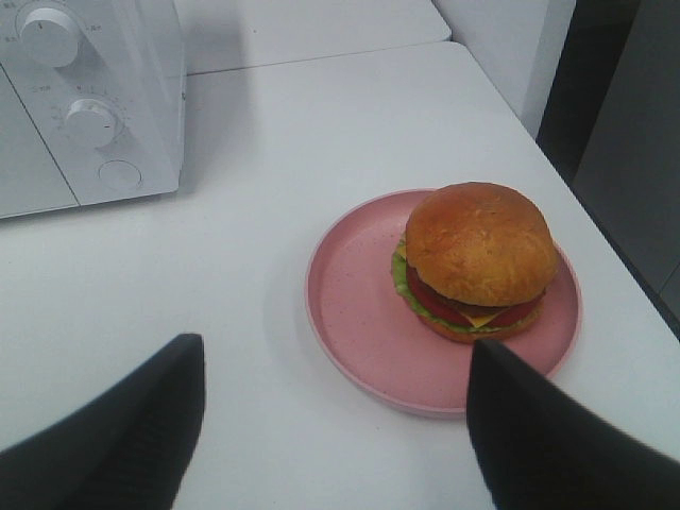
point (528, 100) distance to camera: 59.6 cm
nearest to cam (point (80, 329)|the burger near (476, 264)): the burger near (476, 264)
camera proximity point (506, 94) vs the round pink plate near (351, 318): the round pink plate near (351, 318)
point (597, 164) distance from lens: 132.3 cm
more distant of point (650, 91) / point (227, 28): point (650, 91)
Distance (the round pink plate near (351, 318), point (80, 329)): 21.6 cm
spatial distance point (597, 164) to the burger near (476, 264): 114.1 cm
